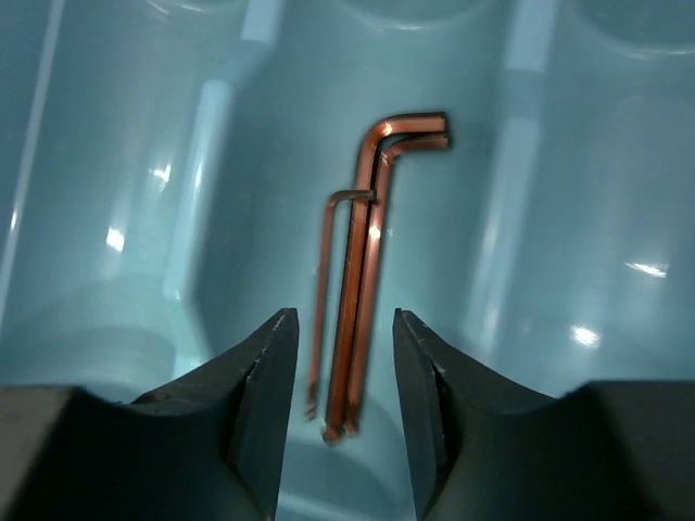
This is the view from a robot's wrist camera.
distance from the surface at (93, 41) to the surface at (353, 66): 0.14 metres
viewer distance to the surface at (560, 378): 0.20 metres
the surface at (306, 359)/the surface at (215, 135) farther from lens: the surface at (306, 359)
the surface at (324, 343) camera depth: 0.23 metres
